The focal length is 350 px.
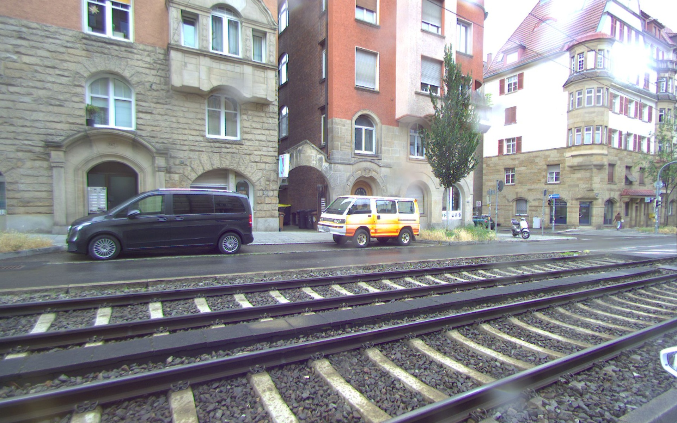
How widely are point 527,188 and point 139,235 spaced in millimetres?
37142

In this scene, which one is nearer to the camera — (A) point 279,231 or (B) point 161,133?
(B) point 161,133

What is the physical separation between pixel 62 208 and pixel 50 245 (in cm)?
311

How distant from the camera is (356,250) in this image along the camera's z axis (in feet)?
42.6

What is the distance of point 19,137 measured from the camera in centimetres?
1163

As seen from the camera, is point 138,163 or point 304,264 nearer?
point 304,264

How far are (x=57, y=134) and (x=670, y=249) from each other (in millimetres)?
23521

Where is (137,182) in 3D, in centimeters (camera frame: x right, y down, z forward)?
(-792, -118, 1351)

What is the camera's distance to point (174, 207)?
9.83 metres

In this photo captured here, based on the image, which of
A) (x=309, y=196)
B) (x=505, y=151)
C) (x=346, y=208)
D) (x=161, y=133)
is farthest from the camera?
(x=505, y=151)

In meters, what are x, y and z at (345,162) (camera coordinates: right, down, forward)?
(0.21, -2.63, 18.30)

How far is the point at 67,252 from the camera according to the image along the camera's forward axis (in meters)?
9.61

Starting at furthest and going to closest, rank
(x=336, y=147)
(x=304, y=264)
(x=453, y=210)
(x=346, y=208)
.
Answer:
(x=453, y=210)
(x=336, y=147)
(x=346, y=208)
(x=304, y=264)

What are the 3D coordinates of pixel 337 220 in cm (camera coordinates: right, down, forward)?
(-12, 22, 1275)

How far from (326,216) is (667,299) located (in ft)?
32.0

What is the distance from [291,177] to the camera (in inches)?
874

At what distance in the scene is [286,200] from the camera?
75.9ft

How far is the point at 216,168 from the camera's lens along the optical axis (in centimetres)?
1535

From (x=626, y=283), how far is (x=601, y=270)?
1348 millimetres

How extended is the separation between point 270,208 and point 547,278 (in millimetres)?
11817

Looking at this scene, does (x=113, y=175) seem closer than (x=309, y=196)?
Yes

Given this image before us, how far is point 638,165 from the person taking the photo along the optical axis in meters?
37.6

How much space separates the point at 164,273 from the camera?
958 cm
